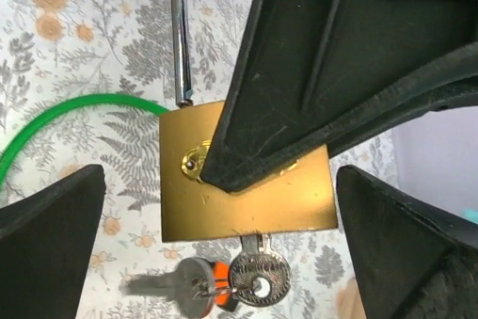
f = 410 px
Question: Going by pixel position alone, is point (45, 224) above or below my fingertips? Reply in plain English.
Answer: In the photo, point (45, 224) is below the fingertips.

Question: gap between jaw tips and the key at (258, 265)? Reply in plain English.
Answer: Approximately 3.7 cm.

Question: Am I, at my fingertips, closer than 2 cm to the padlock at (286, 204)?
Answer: no

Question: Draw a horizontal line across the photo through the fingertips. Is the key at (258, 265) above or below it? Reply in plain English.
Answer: The key at (258, 265) appears below the fingertips in the photo.

